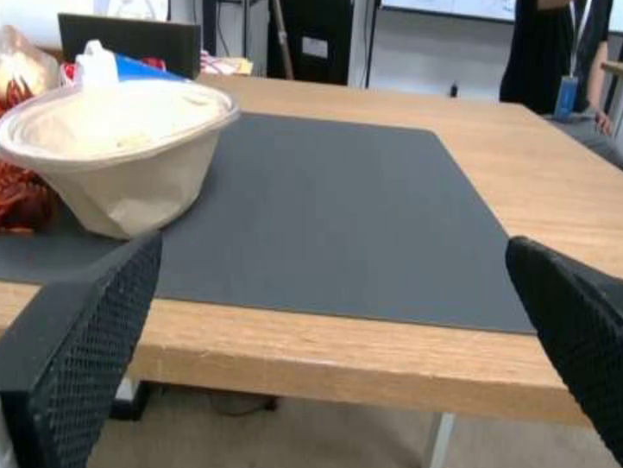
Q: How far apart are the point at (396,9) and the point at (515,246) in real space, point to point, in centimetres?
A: About 258.9 centimetres.
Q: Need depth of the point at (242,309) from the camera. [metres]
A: About 0.255 metres.
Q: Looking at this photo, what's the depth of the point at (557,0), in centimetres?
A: About 148.9 centimetres.
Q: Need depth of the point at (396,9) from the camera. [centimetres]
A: About 246.4 centimetres.
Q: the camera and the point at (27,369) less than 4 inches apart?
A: Yes.
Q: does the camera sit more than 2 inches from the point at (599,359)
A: Yes.
